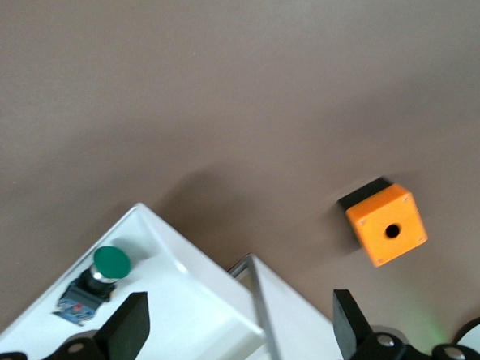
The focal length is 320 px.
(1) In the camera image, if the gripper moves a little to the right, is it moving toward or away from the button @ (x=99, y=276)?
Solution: Away from.
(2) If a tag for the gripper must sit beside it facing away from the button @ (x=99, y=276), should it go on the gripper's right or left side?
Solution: Right.
